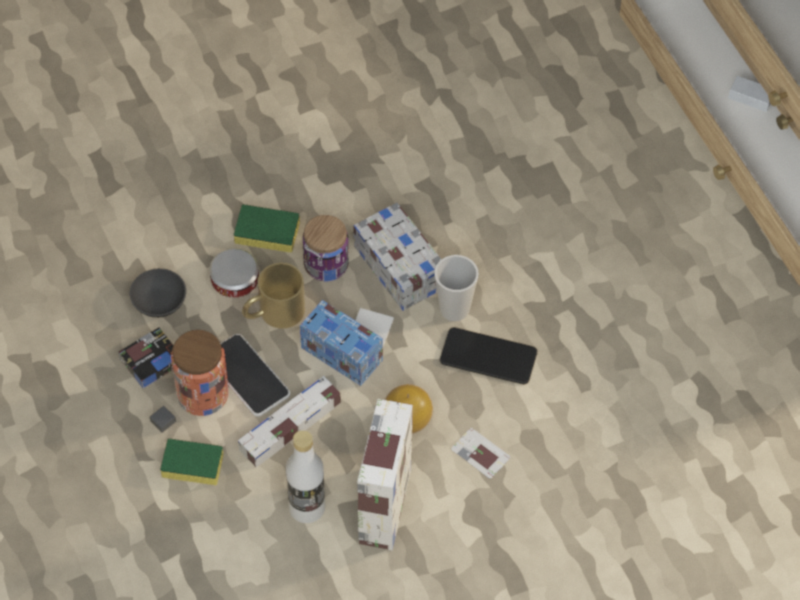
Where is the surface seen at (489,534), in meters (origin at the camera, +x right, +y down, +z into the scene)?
(0.146, 0.382, 3.723)

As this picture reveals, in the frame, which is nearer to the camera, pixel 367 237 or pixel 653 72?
pixel 367 237

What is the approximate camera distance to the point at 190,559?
12.126 feet

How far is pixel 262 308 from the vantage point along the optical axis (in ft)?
12.82

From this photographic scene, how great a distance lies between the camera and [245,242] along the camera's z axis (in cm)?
401.1

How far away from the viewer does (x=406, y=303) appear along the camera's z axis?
3.94 m

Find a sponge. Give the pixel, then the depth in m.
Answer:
[266,228], 4.006 m

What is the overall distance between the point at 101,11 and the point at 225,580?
1.21 m

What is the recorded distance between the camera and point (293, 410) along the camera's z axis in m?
3.80

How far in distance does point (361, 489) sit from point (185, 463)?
0.36 meters

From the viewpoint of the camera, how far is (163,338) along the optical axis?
3.89 m

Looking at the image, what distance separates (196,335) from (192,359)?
46 millimetres

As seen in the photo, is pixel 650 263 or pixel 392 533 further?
pixel 650 263

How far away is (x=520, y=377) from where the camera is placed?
3.87 m

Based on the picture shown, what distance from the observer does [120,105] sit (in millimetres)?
4183

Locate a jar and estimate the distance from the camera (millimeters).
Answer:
[199, 373], 3719 millimeters

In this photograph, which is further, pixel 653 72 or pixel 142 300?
pixel 653 72

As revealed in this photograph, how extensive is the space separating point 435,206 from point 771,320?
62.5 centimetres

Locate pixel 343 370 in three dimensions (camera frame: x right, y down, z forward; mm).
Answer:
(-96, 119, 3867)
